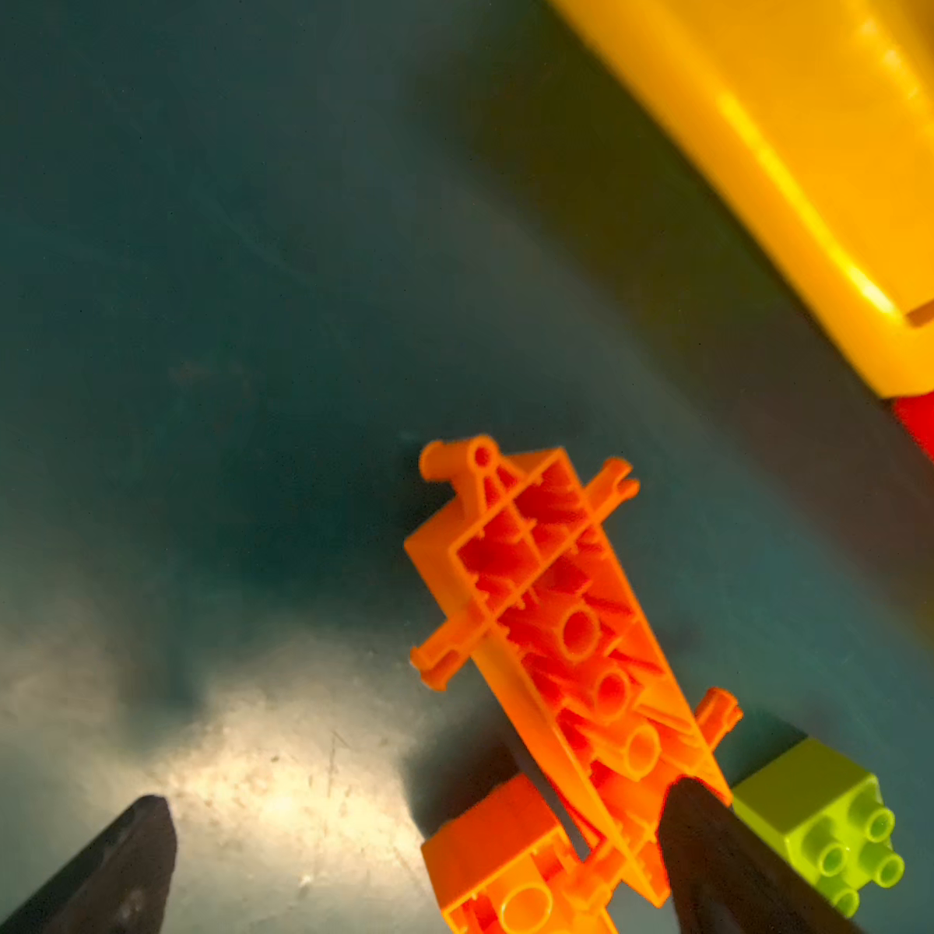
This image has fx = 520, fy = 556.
- Along the approach direction, how far is the green cube at (826, 816) past the fingertips?
- 0.029 meters.
- Relative to the gripper's current aim, how far over and up or down is the green cube at (826, 816)?
- 0.116 meters right, 0.048 meters down.
- how far ahead of the gripper tips is the orange brick at (503, 857) along its axis
- 0.011 meters.
- The orange brick at (503, 857) left of the gripper?
- No.
